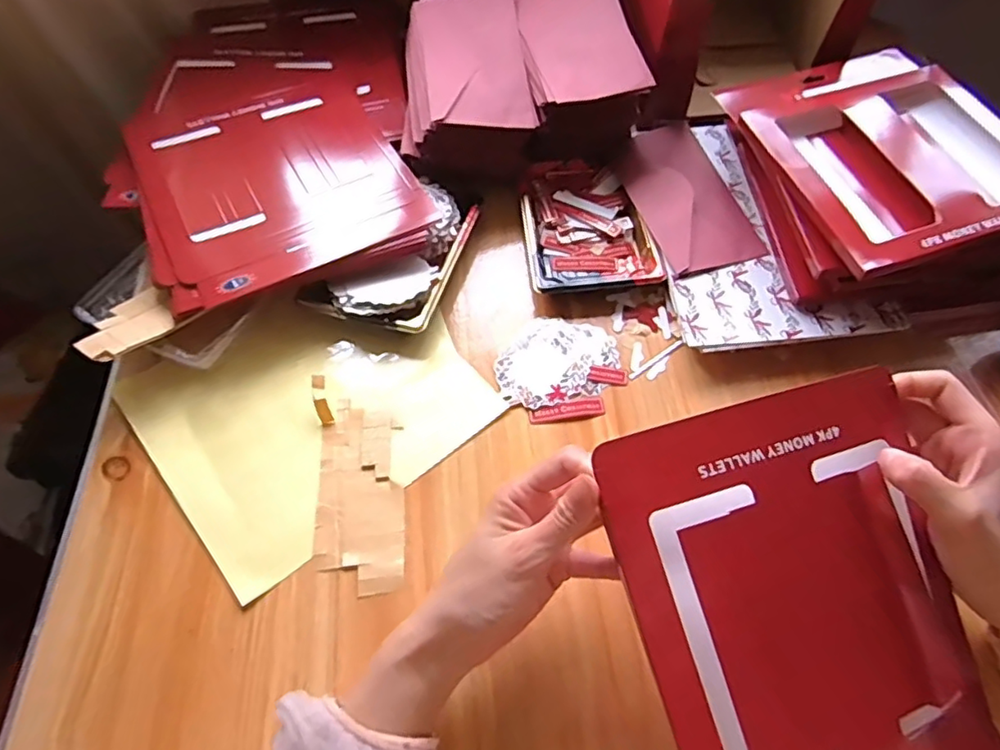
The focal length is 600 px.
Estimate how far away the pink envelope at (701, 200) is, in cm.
54.4
